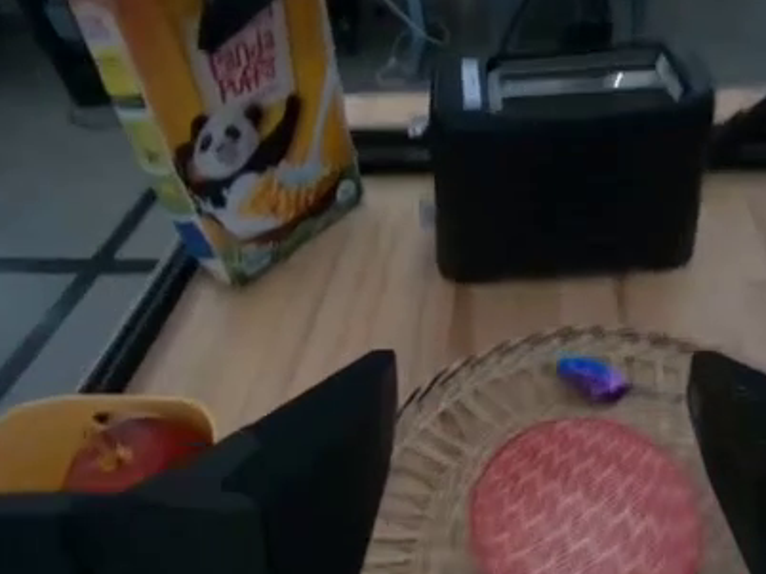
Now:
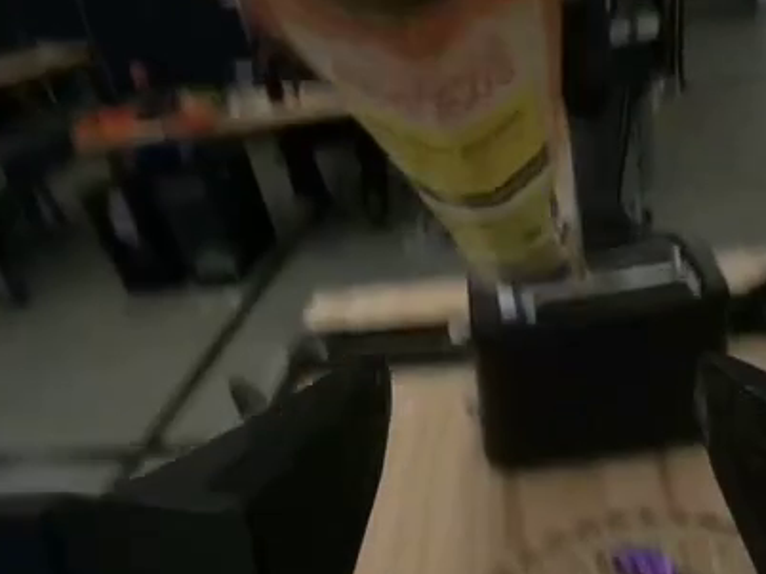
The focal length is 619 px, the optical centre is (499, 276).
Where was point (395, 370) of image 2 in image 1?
[350, 178]
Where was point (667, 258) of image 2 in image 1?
[650, 65]
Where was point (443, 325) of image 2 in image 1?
[405, 129]
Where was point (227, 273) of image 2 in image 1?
hidden
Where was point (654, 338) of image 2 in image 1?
[627, 149]
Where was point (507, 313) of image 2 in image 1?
[471, 100]
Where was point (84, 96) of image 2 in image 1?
out of view
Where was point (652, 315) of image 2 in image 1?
[628, 122]
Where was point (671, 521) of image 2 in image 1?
[622, 338]
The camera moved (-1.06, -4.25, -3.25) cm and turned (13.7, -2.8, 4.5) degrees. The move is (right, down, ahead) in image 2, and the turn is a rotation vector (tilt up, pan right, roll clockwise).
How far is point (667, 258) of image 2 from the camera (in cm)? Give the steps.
Same point in image 1: (650, 65)
Lens distortion: small
With the camera's turn undone = (650, 65) rotated by (-13.7, 2.8, -4.5) degrees = (663, 207)
Disparity in y = 207 - 258 = -51 px
Pixels from centre = 207 - 276 = -69 px
Depth = (focal length * move down - pixels from centre * move ahead) / disparity = (619 * (-4.25) - (-69) * (-3.25)) / (-51) = (-2630.75 - 224.25) / (-51) = -2855 / (-51) = 56.0 cm
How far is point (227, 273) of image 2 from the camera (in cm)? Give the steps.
Same point in image 1: hidden, so can't triangulate
Depth by eye ≈ 293.3 cm
